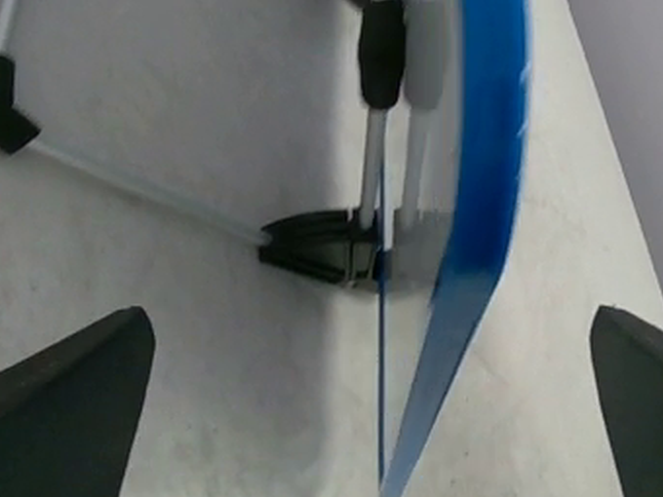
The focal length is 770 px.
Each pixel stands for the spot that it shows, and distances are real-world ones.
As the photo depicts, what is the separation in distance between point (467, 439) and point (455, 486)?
0.081ft

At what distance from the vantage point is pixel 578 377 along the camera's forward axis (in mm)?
468

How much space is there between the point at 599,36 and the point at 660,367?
2.280 feet

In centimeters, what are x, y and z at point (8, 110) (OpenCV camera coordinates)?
(-7.9, -3.4, 19.3)

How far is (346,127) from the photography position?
1.079 feet

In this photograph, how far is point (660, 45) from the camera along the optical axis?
0.708 metres

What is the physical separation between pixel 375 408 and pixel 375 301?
1.72 inches

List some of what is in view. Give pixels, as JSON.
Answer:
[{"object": "wire stand", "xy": [119, 172]}]

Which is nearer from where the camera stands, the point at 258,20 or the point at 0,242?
the point at 0,242

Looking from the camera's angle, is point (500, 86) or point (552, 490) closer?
point (500, 86)

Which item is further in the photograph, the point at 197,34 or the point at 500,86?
the point at 197,34

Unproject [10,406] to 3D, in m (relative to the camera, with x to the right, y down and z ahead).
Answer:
(-0.040, 0.020, 0.097)

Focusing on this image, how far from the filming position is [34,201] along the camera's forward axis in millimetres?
201

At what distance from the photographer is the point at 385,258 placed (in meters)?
0.271

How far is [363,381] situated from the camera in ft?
0.960

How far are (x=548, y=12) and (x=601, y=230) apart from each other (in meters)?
0.193

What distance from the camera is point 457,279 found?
0.244 feet

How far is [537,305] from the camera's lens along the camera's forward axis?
1.465 ft
